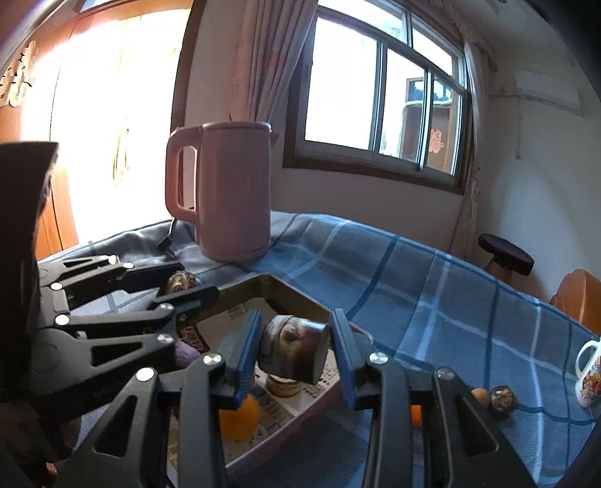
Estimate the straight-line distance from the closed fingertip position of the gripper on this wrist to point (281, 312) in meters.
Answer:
0.14

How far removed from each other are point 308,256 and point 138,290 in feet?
0.94

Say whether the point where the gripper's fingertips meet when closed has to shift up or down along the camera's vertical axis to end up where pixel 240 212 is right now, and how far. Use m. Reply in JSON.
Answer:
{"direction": "up", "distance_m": 0.108}

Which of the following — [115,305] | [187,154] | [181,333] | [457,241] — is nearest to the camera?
[181,333]

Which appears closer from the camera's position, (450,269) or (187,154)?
(450,269)

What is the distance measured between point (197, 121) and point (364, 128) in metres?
1.01

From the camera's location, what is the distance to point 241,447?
0.402ft

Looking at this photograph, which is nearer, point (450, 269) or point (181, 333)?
point (181, 333)

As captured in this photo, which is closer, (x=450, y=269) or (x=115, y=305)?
(x=115, y=305)

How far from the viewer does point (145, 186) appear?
100.9 centimetres

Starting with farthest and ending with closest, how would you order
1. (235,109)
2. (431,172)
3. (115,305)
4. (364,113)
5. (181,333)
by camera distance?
(431,172)
(364,113)
(235,109)
(115,305)
(181,333)

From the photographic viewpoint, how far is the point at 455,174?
171.8 cm

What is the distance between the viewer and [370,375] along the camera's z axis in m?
0.07

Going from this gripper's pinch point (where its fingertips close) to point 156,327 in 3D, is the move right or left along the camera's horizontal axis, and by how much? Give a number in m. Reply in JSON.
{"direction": "left", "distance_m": 0.070}

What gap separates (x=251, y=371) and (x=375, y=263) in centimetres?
30.7

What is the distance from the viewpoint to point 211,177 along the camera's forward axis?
1.079 ft

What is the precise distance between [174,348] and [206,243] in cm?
31.0

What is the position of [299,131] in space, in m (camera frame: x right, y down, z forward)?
(0.032, -0.640, 1.054)

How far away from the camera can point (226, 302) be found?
24.3 centimetres

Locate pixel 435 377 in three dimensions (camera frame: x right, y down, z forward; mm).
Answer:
(50, 43, 62)

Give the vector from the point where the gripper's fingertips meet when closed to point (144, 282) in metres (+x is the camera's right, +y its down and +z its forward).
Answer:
(-0.110, -0.018, 0.013)

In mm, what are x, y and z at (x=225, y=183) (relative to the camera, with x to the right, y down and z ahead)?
(-104, -114, 332)

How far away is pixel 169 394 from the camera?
0.06 metres

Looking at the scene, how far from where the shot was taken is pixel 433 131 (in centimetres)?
150.1

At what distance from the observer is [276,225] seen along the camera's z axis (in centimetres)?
48.6

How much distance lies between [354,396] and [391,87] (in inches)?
70.38

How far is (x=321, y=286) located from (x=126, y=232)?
14.99 inches
